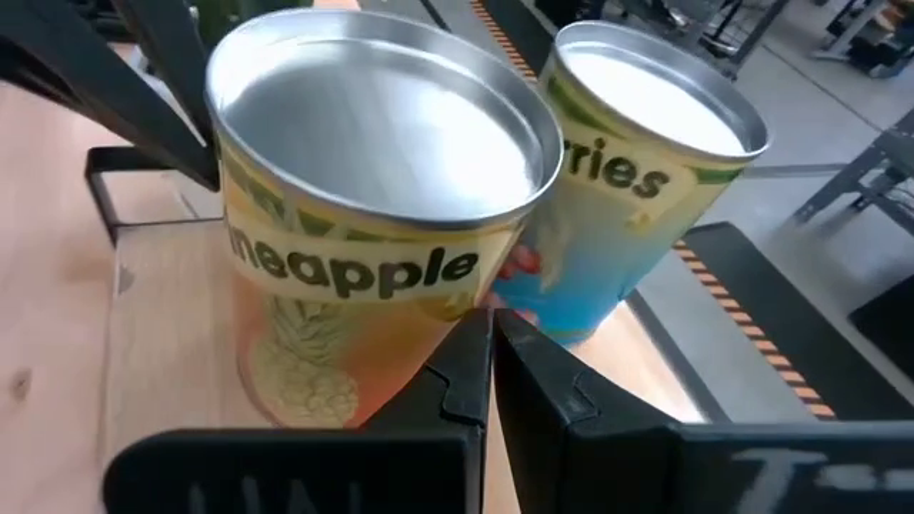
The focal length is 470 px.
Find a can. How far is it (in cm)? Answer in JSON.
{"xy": [664, 130], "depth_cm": 12.3}
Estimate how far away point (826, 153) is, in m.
3.006
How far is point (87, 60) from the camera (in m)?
0.103
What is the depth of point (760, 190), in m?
2.432
